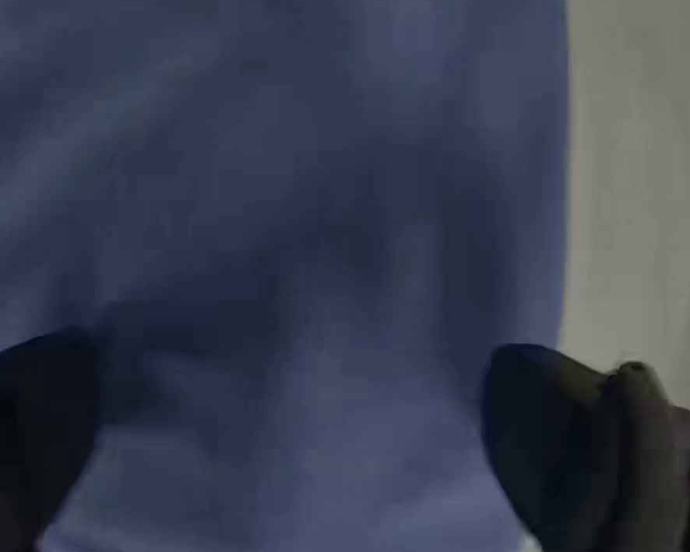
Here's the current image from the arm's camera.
Relative to the camera, the point at x=425, y=45 sits at a depth of 4.4 in.
The point at x=283, y=119 lies at a distance from the point at x=667, y=295 of about 6.6 in.
Depth-wise, of the point at x=283, y=119 and the point at x=677, y=261, the nearer is the point at x=283, y=119.
Between the point at x=667, y=295 and the point at x=135, y=96, the more distant from the lens is the point at x=667, y=295.
From the lens, the point at x=89, y=135 is about 3.7 in away.
